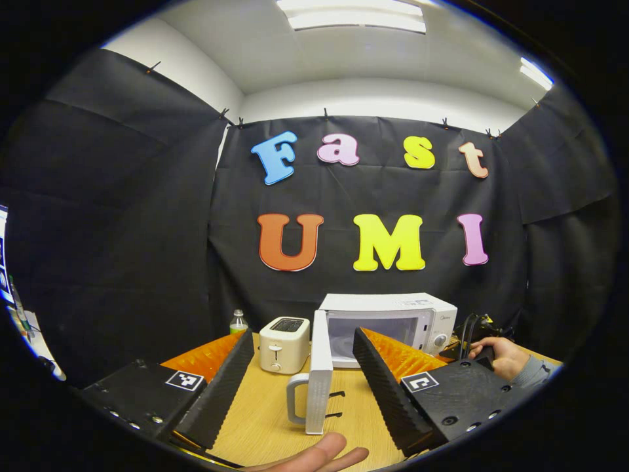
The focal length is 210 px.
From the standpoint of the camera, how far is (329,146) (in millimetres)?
988

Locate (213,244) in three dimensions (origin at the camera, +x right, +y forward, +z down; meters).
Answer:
(-0.514, 0.976, 0.049)

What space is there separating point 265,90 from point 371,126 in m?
1.276

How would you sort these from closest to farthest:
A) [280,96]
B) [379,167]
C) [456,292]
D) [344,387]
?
[344,387] → [456,292] → [379,167] → [280,96]

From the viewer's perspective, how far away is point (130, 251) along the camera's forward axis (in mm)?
558

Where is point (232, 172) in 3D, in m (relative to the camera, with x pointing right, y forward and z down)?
(-0.440, 1.030, -0.392)

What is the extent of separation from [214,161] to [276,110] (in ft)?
2.645

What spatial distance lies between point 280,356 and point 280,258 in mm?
525

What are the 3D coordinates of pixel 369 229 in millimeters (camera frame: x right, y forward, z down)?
(238, 889, -34)

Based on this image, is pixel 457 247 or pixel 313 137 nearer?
pixel 457 247

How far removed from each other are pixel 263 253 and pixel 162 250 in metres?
0.462

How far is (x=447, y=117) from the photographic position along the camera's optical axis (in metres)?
1.011

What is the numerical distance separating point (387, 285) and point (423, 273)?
0.175m

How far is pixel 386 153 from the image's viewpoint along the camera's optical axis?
0.940 metres

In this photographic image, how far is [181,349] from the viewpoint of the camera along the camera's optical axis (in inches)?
27.19

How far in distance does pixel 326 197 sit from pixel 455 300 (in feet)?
2.690

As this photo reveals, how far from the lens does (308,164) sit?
0.988 metres

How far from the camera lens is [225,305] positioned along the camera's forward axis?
952mm

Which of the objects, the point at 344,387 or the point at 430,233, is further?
the point at 430,233

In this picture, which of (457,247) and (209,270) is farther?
(209,270)

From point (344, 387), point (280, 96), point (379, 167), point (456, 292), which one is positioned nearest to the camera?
point (344, 387)

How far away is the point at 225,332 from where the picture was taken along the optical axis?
0.924 metres

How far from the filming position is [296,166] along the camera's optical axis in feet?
3.261
